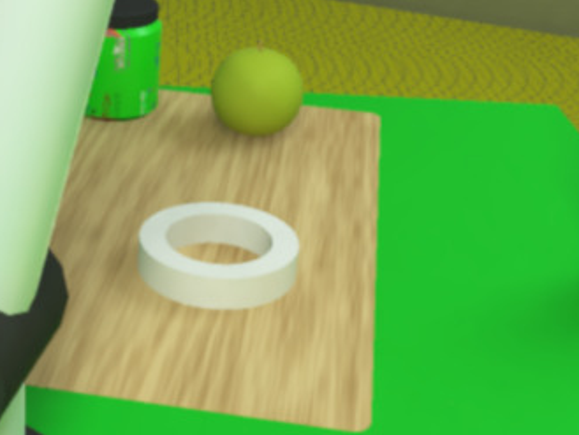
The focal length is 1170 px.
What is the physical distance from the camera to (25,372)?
20.27 inches

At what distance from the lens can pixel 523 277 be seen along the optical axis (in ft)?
2.846

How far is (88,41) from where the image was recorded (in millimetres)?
444

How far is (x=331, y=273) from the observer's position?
84.3cm

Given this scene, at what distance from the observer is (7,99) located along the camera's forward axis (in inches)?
17.33

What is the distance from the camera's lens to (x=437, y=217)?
943mm

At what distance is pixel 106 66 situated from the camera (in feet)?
3.366

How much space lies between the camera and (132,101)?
104.9 centimetres

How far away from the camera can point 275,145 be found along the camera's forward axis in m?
1.043
